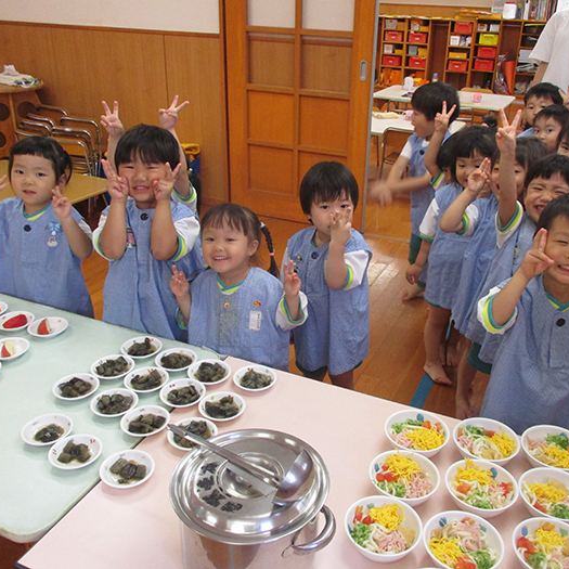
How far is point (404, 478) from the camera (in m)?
1.174
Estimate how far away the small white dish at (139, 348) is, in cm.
158.5
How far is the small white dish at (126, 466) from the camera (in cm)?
117.0
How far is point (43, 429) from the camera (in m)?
1.281
